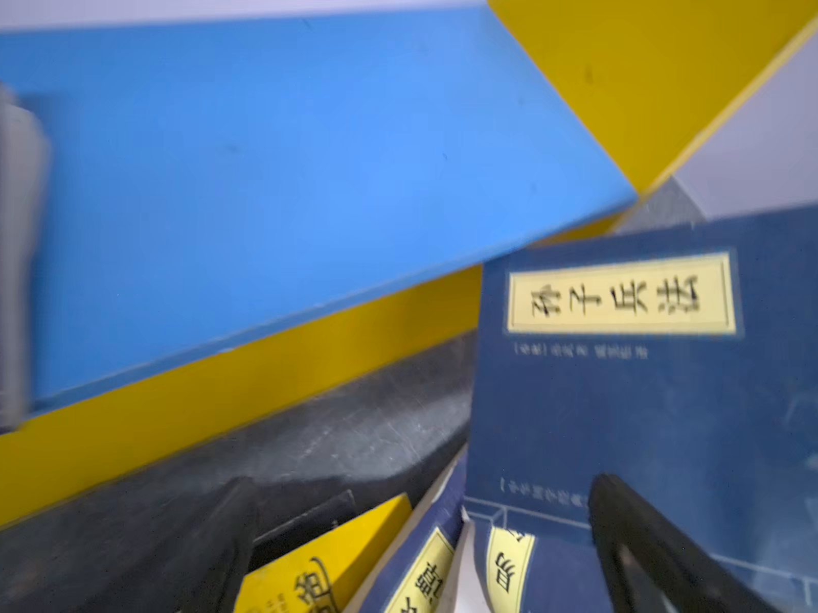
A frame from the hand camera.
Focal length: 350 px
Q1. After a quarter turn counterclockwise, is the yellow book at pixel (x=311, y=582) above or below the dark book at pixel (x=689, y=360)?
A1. below

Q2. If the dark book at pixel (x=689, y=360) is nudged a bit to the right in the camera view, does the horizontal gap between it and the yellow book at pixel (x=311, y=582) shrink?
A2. no

